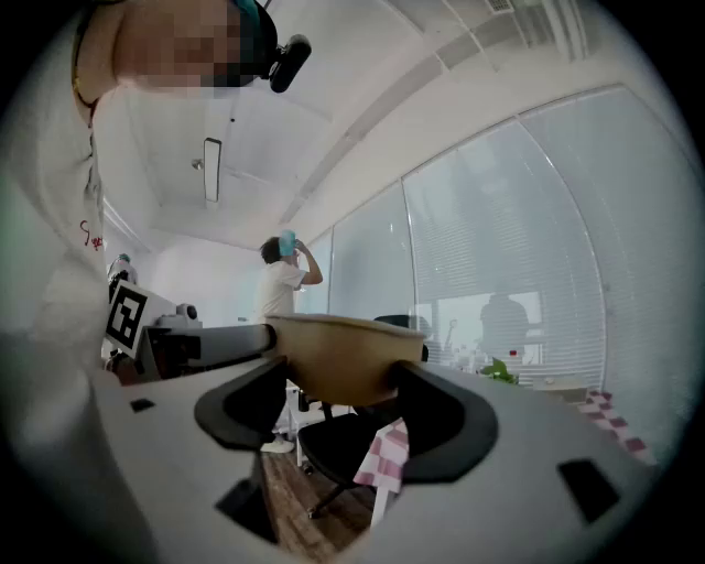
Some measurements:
[INFO] camera range gap the spot at [293, 202] over the container at [347, 358]: 2.81 metres.
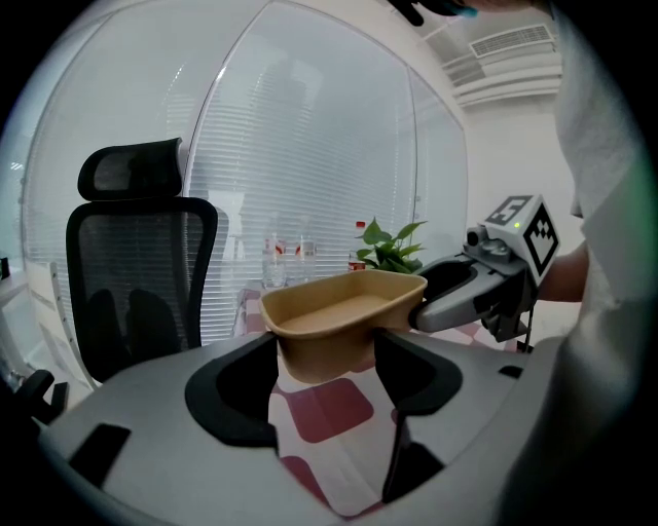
[INFO] camera range gap the spot at [437, 180] over the spot at [259, 228]: 0.39 metres.
